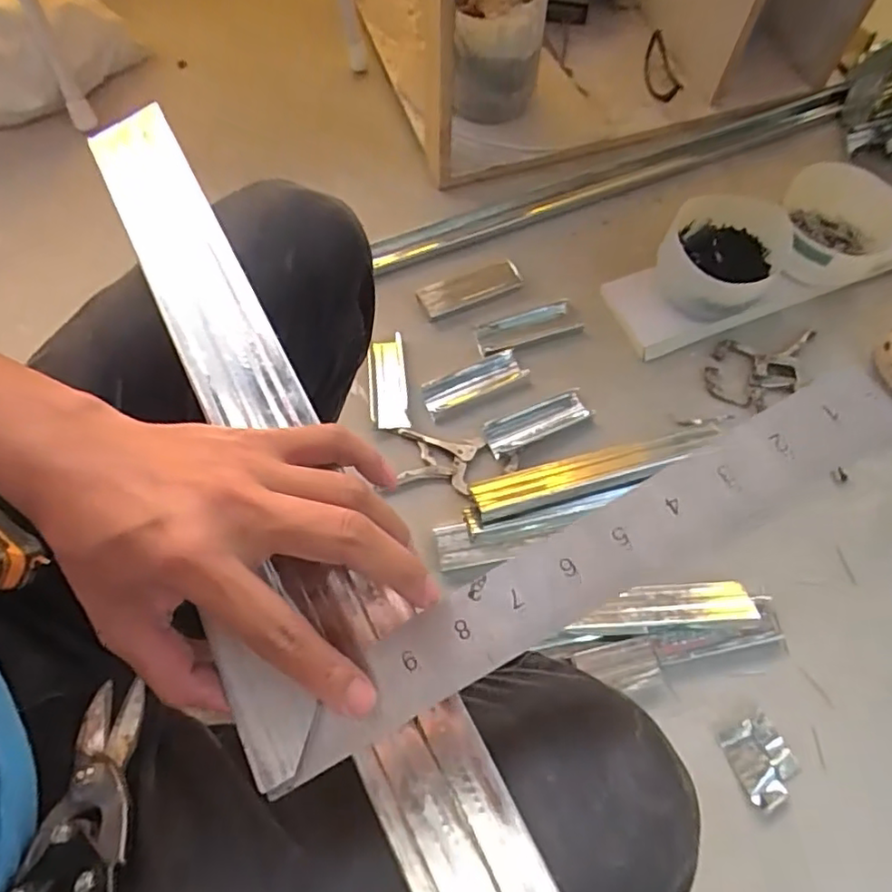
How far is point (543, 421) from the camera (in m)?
0.77
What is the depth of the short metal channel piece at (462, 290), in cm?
87.0
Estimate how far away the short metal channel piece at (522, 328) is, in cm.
83.9
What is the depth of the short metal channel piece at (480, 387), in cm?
81.9
